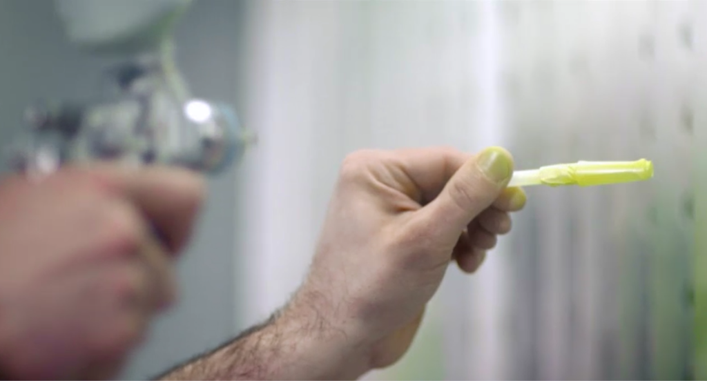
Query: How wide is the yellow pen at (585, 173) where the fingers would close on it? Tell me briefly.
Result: To fit around the yellow pen at (585, 173), the fingers should spread 1.3 centimetres.
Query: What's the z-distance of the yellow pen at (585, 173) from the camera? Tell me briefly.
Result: Measured from the camera, the yellow pen at (585, 173) is 39.3 centimetres away.
